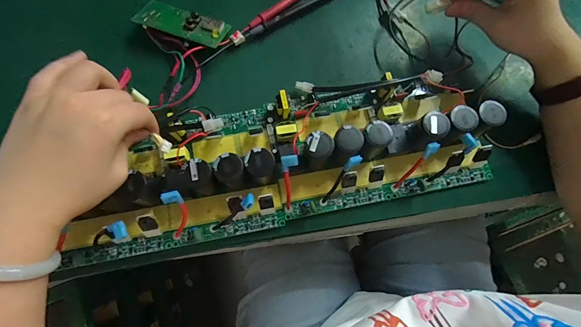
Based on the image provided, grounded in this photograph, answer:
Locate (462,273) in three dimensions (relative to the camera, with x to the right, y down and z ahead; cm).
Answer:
(26.5, 17.0, 47.2)

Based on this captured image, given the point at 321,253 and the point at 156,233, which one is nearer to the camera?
the point at 156,233

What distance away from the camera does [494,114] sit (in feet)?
1.035

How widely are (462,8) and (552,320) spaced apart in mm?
299

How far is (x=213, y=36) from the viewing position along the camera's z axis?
362 millimetres

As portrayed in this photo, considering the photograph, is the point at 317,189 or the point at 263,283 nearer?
the point at 317,189

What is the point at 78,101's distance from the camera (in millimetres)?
213

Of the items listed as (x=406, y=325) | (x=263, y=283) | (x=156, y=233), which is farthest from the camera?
(x=263, y=283)

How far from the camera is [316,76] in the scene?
0.370m

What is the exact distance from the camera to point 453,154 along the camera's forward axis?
1.092 ft

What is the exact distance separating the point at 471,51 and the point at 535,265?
0.456m

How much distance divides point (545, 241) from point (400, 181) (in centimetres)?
45.3

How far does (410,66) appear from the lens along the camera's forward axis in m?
0.380

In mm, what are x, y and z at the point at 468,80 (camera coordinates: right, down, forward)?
(224, -104, 383)

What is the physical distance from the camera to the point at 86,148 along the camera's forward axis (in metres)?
0.208

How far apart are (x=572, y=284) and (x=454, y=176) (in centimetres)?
44.6

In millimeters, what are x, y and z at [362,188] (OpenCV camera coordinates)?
(81, 28, 343)

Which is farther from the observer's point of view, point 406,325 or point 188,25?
point 188,25

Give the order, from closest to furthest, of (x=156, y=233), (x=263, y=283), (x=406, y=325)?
1. (x=406, y=325)
2. (x=156, y=233)
3. (x=263, y=283)

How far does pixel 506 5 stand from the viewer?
0.995 feet

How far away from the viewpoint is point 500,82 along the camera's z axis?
0.377m

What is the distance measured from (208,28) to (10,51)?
244 millimetres
